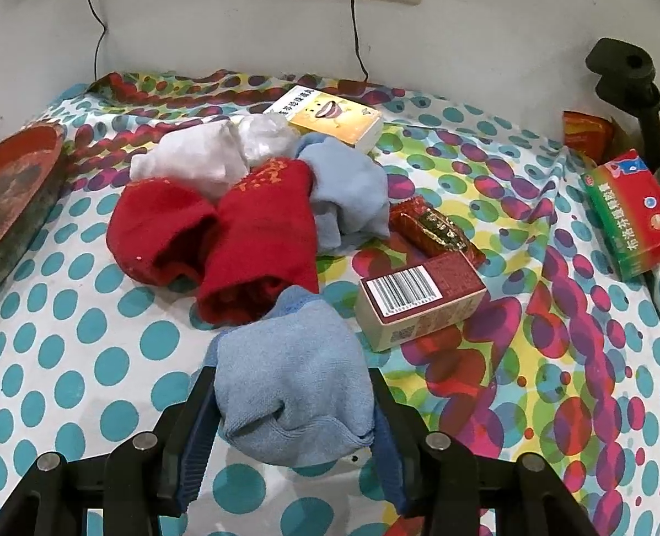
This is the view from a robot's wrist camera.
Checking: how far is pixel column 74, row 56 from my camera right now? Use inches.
Roughly 13.9 in.
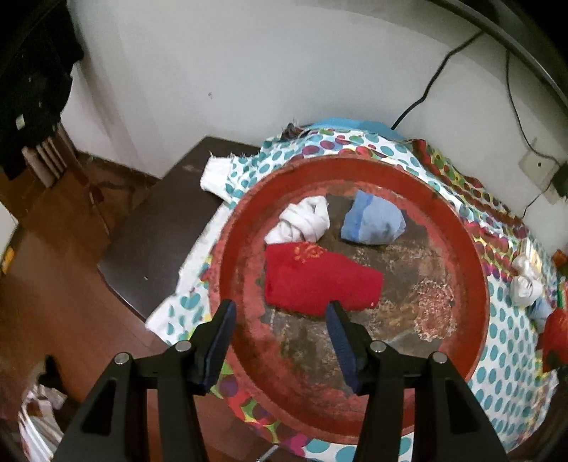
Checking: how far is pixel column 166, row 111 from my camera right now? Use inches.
Roughly 22.0 in.
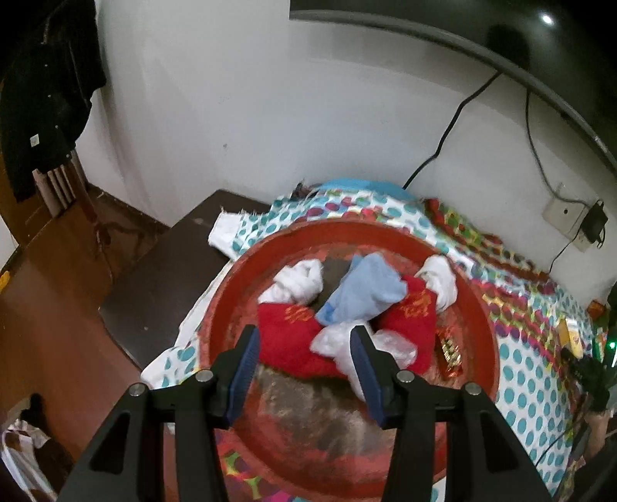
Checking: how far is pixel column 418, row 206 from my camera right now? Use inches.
Roughly 14.4 in.
